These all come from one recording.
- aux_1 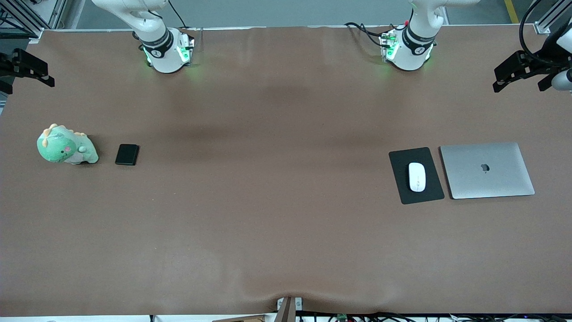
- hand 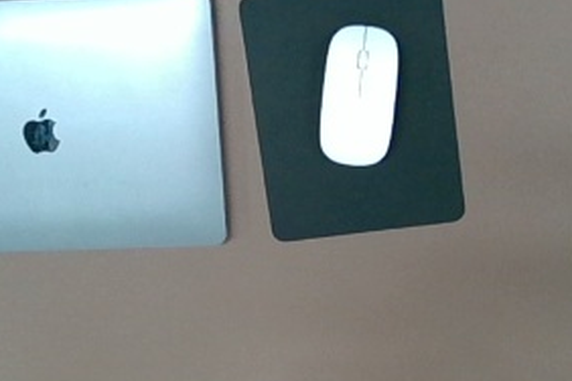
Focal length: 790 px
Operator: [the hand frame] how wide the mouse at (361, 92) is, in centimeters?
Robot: 5.8 centimeters
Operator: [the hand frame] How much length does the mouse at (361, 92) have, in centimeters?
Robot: 11.2 centimeters
